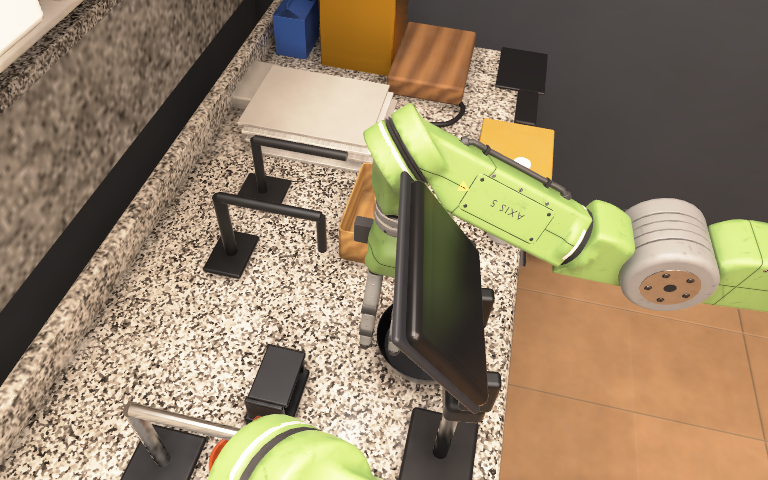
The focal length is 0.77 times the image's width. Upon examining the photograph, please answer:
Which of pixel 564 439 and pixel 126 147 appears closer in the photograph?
pixel 126 147

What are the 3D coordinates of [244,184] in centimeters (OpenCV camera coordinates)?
(-27.5, -10.9, 117.6)

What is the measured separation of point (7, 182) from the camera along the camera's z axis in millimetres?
952

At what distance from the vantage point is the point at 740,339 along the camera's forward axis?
6.866 ft

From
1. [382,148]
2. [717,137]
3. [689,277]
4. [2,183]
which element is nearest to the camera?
[382,148]

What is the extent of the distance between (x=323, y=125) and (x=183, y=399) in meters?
0.62

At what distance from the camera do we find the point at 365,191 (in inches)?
46.71

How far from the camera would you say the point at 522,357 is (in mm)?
2005

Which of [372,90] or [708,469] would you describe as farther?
[708,469]

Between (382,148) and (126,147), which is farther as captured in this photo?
(126,147)

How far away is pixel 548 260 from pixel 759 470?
163.6cm

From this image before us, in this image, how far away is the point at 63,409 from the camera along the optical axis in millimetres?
872

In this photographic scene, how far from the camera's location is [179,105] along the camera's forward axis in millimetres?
1660

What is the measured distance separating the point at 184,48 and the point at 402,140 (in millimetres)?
1052

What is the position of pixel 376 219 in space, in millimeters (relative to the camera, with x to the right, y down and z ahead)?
(-8, -23, 665)

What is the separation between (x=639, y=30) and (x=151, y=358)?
1.67m

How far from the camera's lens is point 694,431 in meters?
1.86

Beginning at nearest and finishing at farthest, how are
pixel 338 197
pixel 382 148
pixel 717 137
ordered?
pixel 382 148 → pixel 338 197 → pixel 717 137

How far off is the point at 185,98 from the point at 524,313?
4.341 feet

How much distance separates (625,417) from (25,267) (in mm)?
1700

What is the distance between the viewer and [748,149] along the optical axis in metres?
2.04

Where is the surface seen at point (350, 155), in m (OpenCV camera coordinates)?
(-0.069, -0.173, 1.225)

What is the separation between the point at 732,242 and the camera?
621 mm
